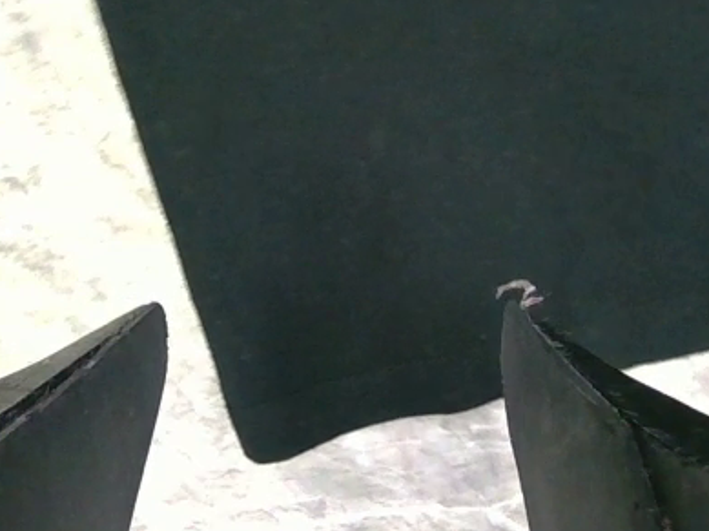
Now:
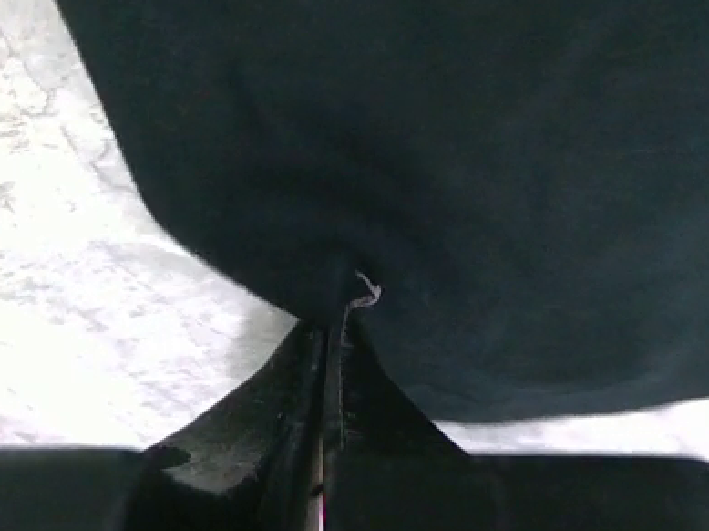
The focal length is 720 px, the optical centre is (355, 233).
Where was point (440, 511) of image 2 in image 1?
on the gripper
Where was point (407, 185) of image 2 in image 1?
moved
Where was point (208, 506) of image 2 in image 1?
on the gripper
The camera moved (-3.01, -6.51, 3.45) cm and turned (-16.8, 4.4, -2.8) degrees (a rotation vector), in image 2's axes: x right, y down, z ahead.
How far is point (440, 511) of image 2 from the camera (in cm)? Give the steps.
Same point in image 1: it moves with the camera, so can't triangulate
Depth: about 3.2 cm
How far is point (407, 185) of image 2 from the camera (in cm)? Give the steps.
Same point in image 1: it moved, so can't triangulate
Depth: about 14.0 cm
